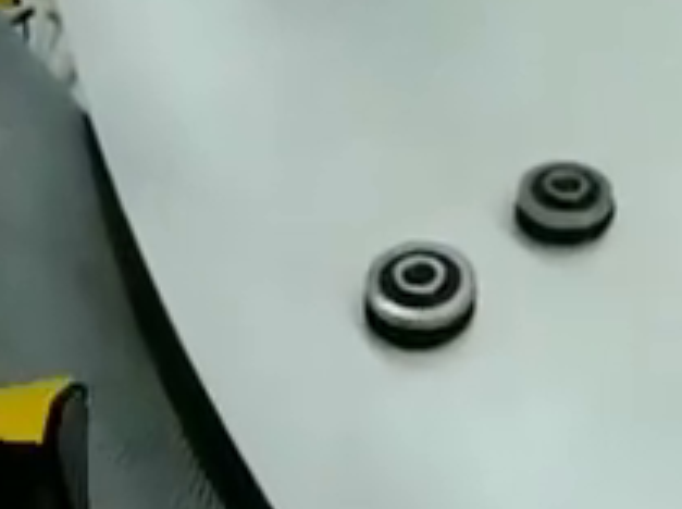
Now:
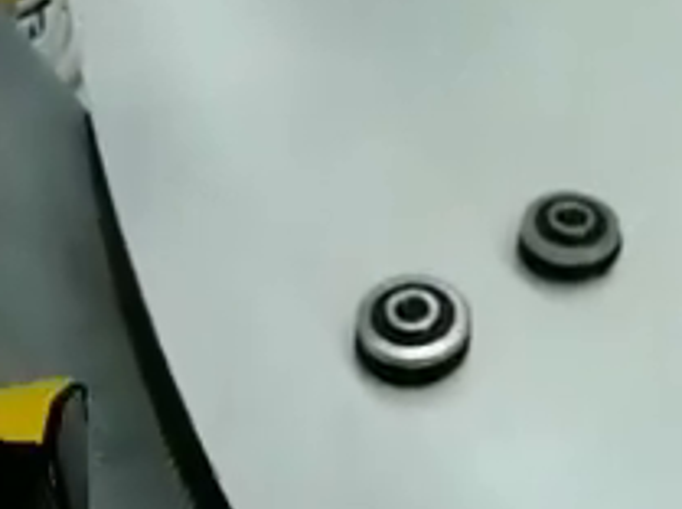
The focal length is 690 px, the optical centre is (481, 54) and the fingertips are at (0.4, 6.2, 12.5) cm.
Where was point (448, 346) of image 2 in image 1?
[455, 309]
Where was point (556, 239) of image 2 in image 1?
[552, 205]
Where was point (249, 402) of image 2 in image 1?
[266, 372]
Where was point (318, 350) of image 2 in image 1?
[328, 316]
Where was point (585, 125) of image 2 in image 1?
[571, 103]
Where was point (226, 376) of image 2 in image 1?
[241, 350]
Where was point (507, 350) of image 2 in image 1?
[510, 314]
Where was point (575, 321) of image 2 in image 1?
[573, 286]
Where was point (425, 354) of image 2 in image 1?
[433, 316]
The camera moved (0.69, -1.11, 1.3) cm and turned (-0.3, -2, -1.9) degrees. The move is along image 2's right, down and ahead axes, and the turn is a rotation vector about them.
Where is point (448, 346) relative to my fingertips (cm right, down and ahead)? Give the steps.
In image 1: (455, 309)
Lens distortion: too large to triangulate
Estimated depth ≈ 22.6 cm
Right of the camera ≈ -1.1 cm
Down from the camera ≈ 10.2 cm
From the fingertips = (right, down, depth) - fingertips = (-1.1, 10.2, 22.6) - (0.4, 6.2, 12.5) = (-1.5, 4.0, 10.1) cm
Would closing now pinch that exact spot? no
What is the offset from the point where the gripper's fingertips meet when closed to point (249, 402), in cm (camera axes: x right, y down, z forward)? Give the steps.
In image 1: (266, 372)
Lens distortion: too large to triangulate
Estimated depth ≈ 21.5 cm
Right of the camera ≈ -8.3 cm
Down from the camera ≈ 12.5 cm
From the fingertips = (right, down, depth) - fingertips = (-8.3, 12.5, 21.5) - (0.4, 6.2, 12.5) = (-8.7, 6.3, 9.0) cm
Would closing now pinch that exact spot? no
